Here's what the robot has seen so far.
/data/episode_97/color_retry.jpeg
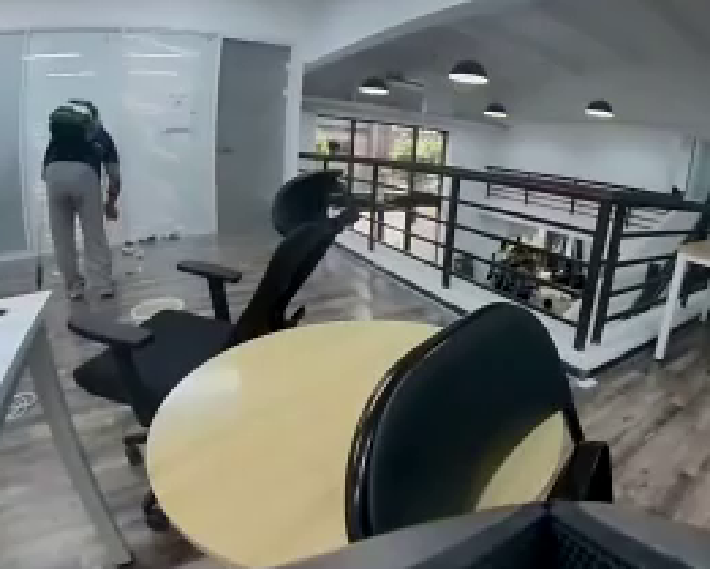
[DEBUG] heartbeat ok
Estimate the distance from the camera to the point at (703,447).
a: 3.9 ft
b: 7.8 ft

a: 3.9 ft

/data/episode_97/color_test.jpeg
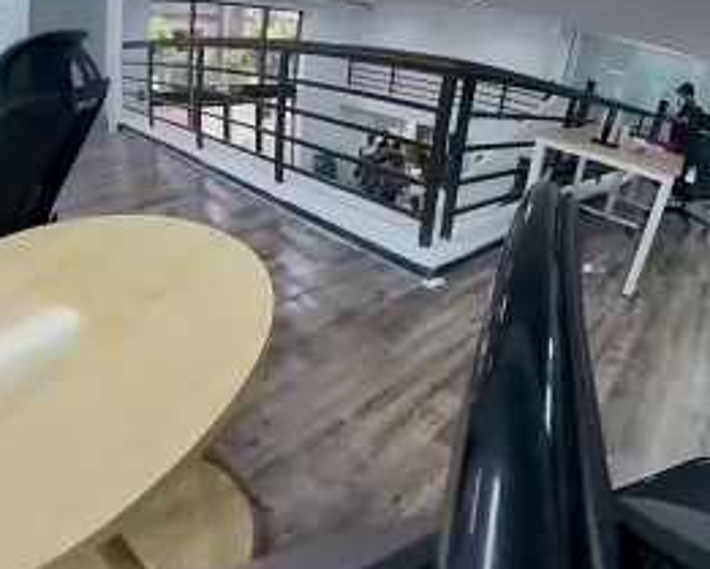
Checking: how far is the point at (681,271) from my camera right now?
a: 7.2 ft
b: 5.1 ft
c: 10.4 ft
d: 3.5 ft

a: 7.2 ft

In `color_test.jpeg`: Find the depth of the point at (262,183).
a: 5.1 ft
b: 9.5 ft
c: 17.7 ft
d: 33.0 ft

b: 9.5 ft

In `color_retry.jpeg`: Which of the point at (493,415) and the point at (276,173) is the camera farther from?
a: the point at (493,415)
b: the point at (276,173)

b: the point at (276,173)

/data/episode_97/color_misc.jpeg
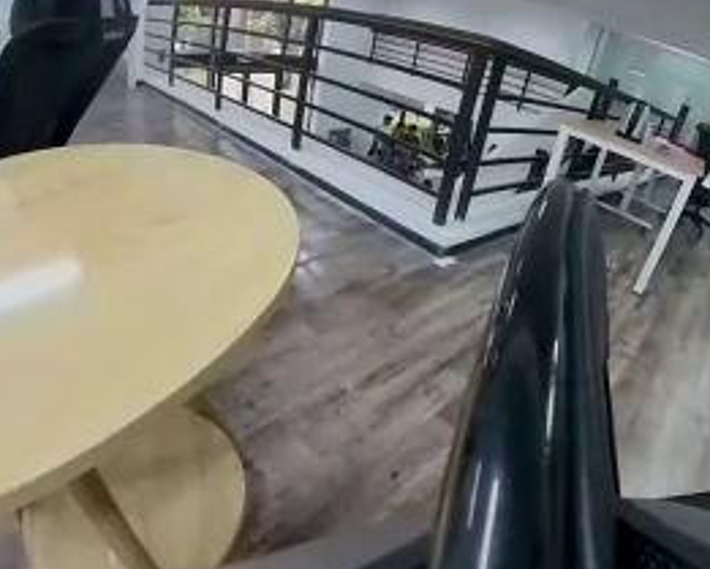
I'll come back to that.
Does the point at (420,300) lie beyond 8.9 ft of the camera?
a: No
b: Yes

a: No

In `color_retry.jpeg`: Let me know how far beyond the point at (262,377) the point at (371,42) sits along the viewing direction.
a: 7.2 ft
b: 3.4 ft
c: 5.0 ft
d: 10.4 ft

d: 10.4 ft

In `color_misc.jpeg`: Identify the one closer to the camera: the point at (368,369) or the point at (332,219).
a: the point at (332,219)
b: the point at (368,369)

b: the point at (368,369)

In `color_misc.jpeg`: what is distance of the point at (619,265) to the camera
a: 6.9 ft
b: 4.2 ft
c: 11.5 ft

a: 6.9 ft

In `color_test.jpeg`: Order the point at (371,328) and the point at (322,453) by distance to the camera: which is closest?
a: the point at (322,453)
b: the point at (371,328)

a: the point at (322,453)

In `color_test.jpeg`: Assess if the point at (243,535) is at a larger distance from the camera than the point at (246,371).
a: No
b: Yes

b: Yes

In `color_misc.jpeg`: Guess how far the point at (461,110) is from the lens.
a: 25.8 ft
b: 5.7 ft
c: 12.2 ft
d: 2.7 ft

b: 5.7 ft

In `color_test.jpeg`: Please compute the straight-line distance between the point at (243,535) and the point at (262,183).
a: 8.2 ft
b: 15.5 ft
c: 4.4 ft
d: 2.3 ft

a: 8.2 ft

